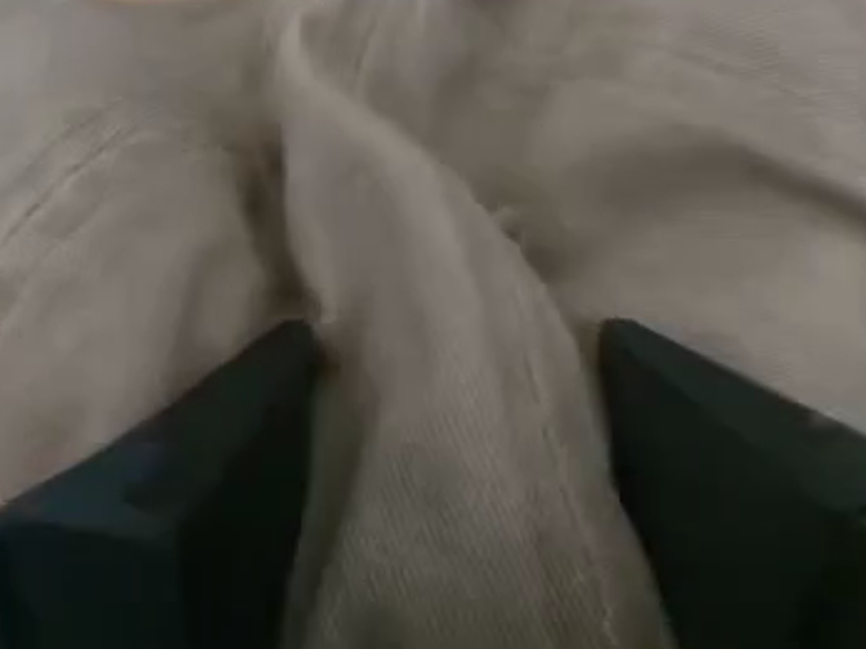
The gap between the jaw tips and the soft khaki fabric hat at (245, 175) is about 4cm.
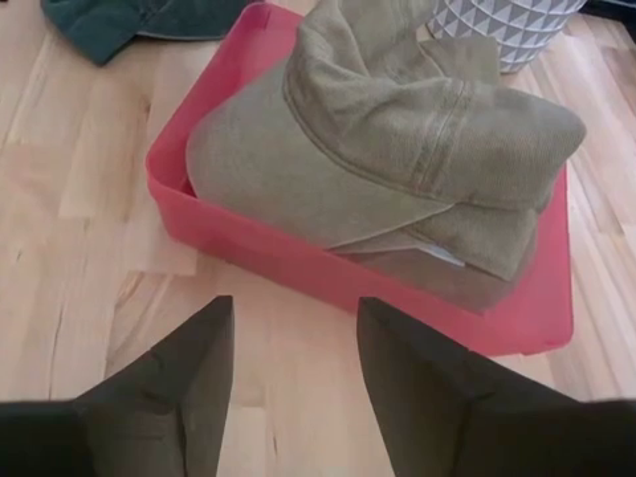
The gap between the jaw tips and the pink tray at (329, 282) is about 15cm.
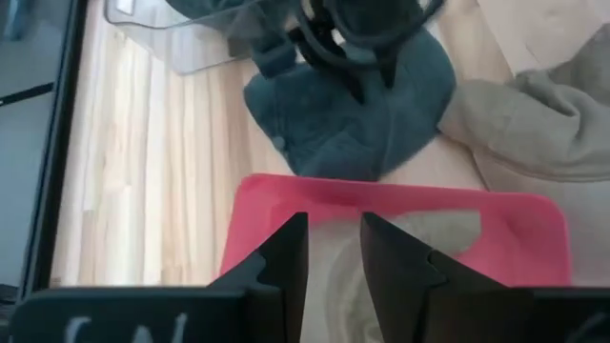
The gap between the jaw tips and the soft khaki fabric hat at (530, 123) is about 22cm.
